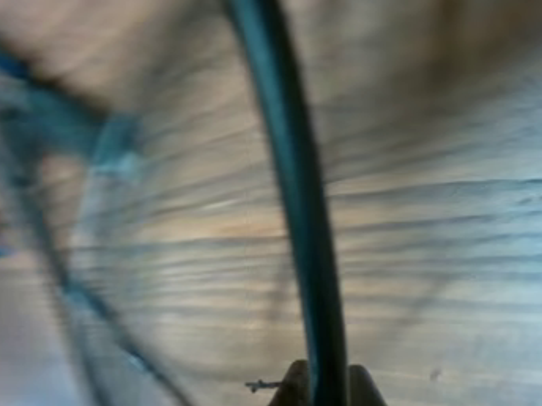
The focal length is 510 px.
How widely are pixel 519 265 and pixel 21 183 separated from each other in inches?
6.21

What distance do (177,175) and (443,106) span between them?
2.99 inches

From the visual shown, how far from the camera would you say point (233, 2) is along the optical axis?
0.098 meters

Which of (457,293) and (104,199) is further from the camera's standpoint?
(104,199)

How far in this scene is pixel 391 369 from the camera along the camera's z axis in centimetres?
15.2

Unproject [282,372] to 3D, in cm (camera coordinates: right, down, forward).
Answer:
(0.5, 6.1, 18.4)

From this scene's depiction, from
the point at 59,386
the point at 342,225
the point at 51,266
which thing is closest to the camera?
the point at 342,225

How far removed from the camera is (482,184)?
0.318ft

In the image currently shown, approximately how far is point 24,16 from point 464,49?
0.103m

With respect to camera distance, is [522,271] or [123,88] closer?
[522,271]

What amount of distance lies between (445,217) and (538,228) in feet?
0.062

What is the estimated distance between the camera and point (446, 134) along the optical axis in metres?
0.094

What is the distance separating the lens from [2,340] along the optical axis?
31.1cm

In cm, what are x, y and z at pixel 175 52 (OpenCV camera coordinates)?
(-2.0, -3.2, 11.4)

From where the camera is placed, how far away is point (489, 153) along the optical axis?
0.302ft

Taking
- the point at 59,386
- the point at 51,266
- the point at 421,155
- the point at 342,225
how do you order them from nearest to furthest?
the point at 421,155, the point at 342,225, the point at 51,266, the point at 59,386

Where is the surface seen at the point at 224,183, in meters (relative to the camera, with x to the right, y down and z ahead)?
(-0.011, -0.005, 0.134)

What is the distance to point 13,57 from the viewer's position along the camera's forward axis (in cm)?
14.1

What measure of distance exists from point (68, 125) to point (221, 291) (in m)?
0.067

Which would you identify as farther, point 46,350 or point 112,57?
point 46,350

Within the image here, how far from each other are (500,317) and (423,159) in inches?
1.85

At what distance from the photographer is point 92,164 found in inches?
6.15

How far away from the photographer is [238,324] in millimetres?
177
